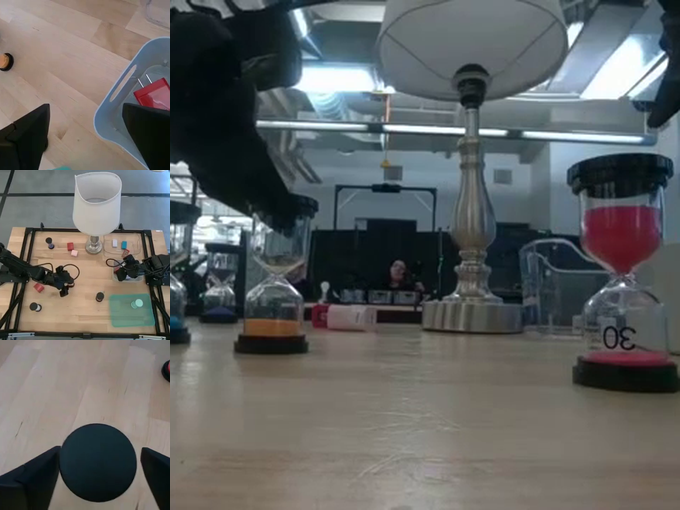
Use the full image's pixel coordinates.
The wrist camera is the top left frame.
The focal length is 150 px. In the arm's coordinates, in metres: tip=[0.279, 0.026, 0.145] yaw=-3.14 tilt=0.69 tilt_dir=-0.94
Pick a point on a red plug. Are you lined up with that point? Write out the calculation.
Red plug: pixel (158, 94)
Going straight down, the gripper lands at: (123, 112)
Error right in the image: about 0.051 m
Error up in the image: about 0.024 m
Image right, in the arm's axes = (cos(yaw), sin(yaw)) = (cos(-3.14), sin(-3.14)) = (-1.000, -0.002)
Image up, in the arm's axes = (-sin(yaw), cos(yaw)) = (0.002, -1.000)
Move = error right * image right + error up * image up = 0.051 * (-1.000, -0.002) + 0.024 * (0.002, -1.000) = (-0.051, -0.024) m
New position = tip + move = (0.279, 0.026) + (-0.051, -0.024) = (0.228, 0.002) m
Distance to move = sqrt((-0.051)^2 + (-0.024)^2) = 0.056 m
Lined up (within 0.02 m)? 0.056 >= 0.02, so no
